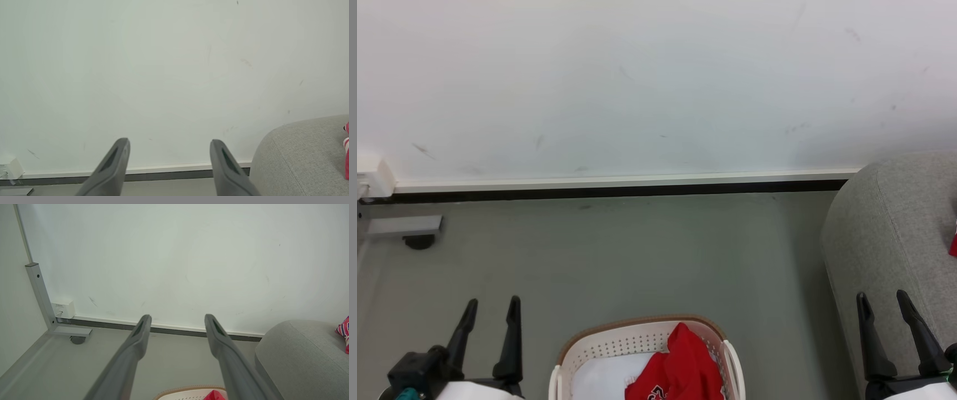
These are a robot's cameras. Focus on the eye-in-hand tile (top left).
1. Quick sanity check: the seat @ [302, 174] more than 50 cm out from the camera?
No
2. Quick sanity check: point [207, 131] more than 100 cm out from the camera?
No
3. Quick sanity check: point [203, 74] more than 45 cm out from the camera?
Yes
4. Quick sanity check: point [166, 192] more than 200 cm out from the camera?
No
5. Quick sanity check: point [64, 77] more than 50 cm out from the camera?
Yes
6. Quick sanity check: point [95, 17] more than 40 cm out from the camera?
Yes
